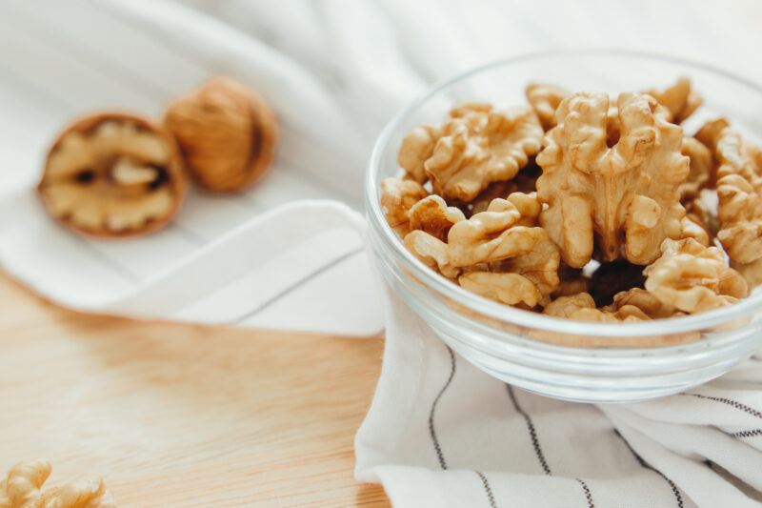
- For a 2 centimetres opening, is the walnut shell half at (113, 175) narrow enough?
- No
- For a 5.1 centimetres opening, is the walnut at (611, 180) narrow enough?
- Yes
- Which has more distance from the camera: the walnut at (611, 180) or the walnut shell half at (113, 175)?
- The walnut shell half
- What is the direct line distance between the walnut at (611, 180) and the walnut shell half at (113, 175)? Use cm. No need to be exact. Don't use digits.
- Fourteen centimetres
